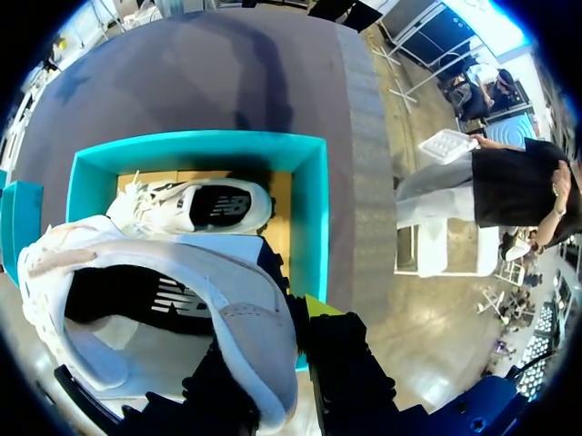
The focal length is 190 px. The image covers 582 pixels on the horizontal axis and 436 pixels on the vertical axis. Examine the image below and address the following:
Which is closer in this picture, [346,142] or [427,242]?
[346,142]

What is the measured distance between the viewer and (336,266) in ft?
1.194

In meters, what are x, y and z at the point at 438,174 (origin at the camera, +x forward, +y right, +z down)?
(0.711, 0.728, -0.233)

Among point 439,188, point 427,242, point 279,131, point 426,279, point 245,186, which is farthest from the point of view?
point 426,279

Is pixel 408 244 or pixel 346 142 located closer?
pixel 346 142

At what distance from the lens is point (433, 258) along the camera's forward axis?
0.890m

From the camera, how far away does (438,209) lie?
688mm

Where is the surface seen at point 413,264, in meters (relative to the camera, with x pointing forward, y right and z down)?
(1.365, 1.051, 0.360)

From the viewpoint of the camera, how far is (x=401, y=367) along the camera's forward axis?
4.598ft

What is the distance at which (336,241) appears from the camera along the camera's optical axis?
0.365m

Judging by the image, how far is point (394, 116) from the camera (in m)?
1.368

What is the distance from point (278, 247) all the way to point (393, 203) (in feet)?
0.926

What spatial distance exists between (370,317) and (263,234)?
31.7 cm

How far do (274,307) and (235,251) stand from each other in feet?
0.162

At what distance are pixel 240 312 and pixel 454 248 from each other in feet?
7.854

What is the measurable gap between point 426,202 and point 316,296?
0.837 m

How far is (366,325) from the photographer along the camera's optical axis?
0.385 meters

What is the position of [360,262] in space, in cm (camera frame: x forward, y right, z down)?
(37.7, 14.8, 8.5)

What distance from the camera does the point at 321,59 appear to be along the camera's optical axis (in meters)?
0.369

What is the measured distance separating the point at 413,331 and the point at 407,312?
12.72 inches

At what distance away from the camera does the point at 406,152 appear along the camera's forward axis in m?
1.380

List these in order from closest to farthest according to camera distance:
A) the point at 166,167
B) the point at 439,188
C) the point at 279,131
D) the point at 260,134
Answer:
the point at 260,134 → the point at 166,167 → the point at 279,131 → the point at 439,188

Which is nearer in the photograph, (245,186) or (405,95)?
(245,186)
